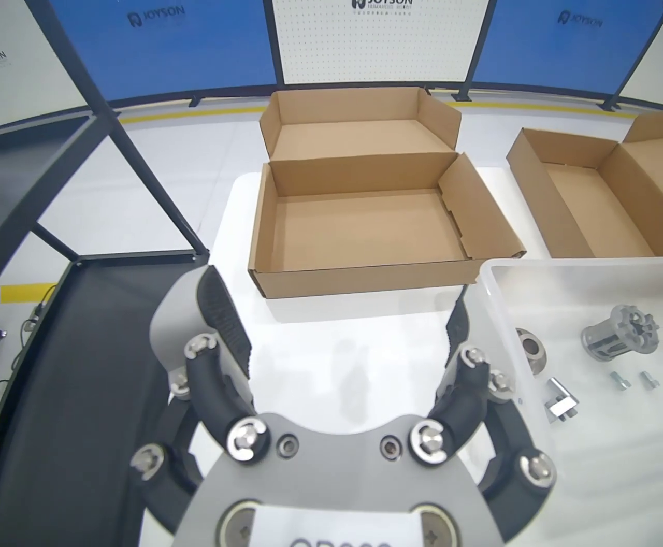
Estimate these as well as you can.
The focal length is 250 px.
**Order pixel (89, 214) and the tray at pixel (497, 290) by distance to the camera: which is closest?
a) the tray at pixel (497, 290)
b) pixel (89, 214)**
a

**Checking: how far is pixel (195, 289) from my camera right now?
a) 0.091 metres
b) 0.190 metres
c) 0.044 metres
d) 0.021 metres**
a

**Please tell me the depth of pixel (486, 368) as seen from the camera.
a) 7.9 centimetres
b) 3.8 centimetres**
a

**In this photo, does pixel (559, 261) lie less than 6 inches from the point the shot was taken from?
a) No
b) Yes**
a

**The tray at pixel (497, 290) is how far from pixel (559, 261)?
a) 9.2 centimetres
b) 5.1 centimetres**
a

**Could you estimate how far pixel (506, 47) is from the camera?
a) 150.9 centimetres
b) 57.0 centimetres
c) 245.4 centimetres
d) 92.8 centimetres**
a

